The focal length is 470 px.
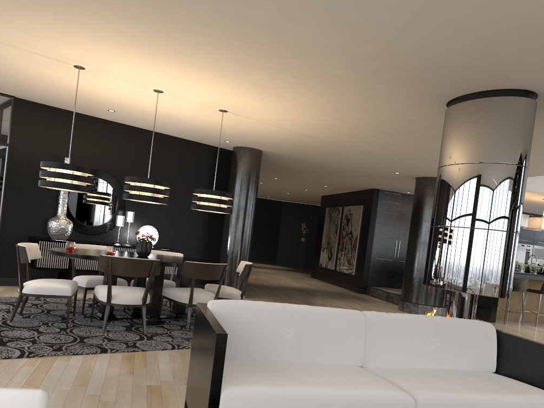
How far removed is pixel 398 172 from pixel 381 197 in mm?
2896

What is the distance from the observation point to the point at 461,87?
441 cm

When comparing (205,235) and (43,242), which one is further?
(205,235)

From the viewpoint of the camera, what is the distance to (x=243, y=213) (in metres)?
8.60

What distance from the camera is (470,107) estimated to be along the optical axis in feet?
14.8

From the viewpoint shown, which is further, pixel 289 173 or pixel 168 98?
pixel 289 173

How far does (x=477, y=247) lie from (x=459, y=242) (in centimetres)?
17

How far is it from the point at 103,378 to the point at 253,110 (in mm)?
3795

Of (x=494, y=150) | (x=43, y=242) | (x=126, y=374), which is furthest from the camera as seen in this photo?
(x=43, y=242)

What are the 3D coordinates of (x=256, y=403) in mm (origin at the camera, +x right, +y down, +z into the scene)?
(-66, 876, 2012)

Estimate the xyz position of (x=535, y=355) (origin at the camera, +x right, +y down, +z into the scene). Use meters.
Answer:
(1.58, 0.90, 2.77)

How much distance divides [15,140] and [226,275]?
3.95m

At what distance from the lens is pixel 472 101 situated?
449 centimetres

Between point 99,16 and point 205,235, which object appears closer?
point 99,16

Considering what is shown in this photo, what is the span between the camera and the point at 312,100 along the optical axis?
537 centimetres

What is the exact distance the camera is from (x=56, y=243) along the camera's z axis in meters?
6.76

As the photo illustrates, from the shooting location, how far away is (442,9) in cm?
311

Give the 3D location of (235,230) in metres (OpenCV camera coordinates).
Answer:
(-0.66, 0.48, 8.57)

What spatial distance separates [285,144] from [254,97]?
8.28 feet

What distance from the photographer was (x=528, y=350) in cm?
283

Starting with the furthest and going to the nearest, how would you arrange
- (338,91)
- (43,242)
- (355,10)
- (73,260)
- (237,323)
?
(43,242)
(73,260)
(338,91)
(355,10)
(237,323)

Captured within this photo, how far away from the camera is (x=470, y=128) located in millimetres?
4464

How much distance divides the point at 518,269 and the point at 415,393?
8.82 meters
